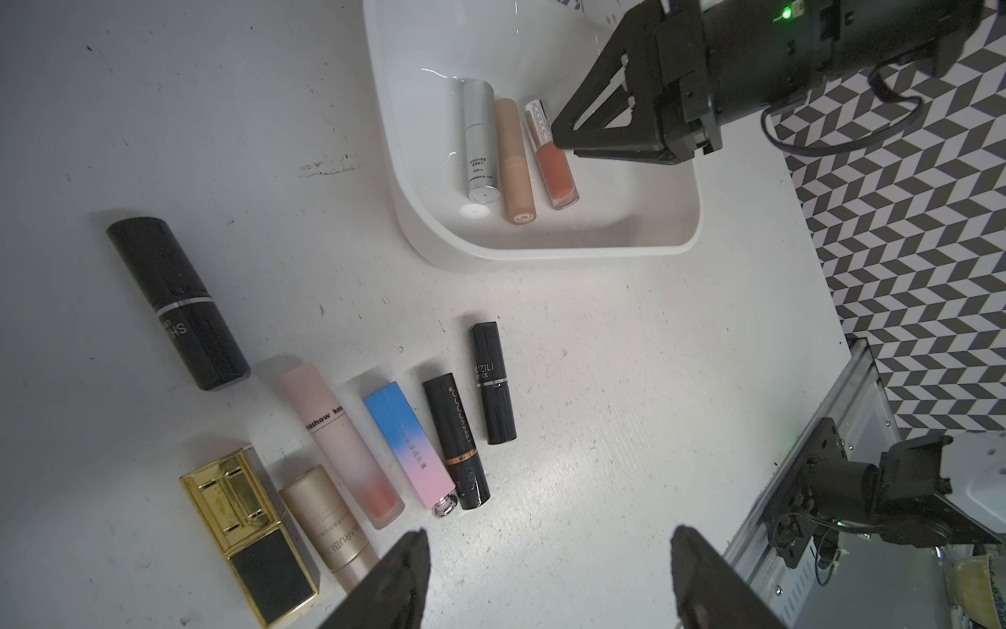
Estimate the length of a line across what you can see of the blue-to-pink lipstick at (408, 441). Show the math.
Physical size ~ 7.2 cm
Edges: (379, 389), (442, 501)
Apparent size = sqrt((442 - 379)**2 + (501 - 389)**2) = 129 px
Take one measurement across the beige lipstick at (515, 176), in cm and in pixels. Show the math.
Physical size ~ 9.4 cm
Edges: (507, 98), (521, 225)
Apparent size = sqrt((521 - 507)**2 + (225 - 98)**2) = 128 px
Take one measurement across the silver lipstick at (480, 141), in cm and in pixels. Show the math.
Physical size ~ 9.3 cm
Edges: (476, 79), (484, 203)
Apparent size = sqrt((484 - 476)**2 + (203 - 79)**2) = 124 px
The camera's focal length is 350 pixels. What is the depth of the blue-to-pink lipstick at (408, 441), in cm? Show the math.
Distance = focal length * physical size / apparent size = 350 * 7.2 / 129 = 19.5 cm
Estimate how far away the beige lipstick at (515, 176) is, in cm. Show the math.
Distance = focal length * physical size / apparent size = 350 * 9.4 / 128 = 25.7 cm
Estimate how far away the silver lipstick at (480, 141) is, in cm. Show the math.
Distance = focal length * physical size / apparent size = 350 * 9.3 / 124 = 26.3 cm
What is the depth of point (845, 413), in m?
0.530
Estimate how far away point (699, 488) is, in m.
0.351
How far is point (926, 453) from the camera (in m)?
0.335
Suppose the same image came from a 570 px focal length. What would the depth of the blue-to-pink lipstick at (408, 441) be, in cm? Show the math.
Distance = focal length * physical size / apparent size = 570 * 7.2 / 129 = 31.8 cm
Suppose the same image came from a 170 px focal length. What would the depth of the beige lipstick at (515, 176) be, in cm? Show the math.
Distance = focal length * physical size / apparent size = 170 * 9.4 / 128 = 12.5 cm
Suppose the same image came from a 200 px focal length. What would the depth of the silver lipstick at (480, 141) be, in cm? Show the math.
Distance = focal length * physical size / apparent size = 200 * 9.3 / 124 = 15.0 cm
